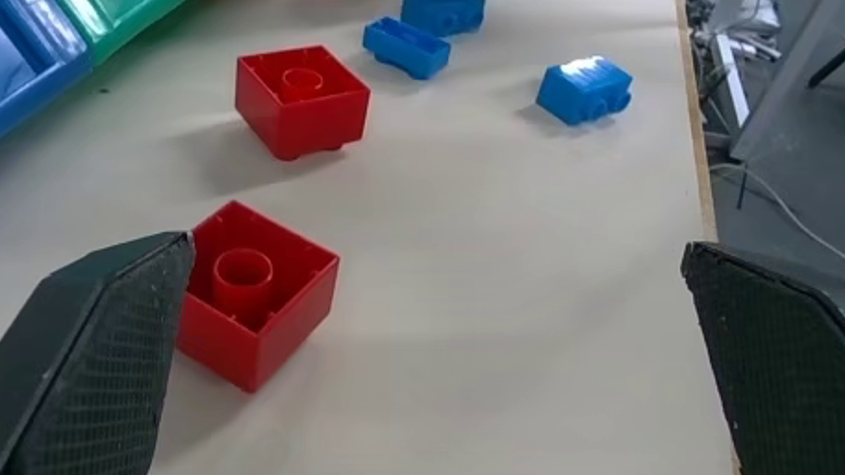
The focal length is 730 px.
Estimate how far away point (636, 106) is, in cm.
30.3
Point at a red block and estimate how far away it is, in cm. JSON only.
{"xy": [264, 282], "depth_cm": 16.4}
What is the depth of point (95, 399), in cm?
6.9
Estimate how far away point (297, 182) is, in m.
0.230
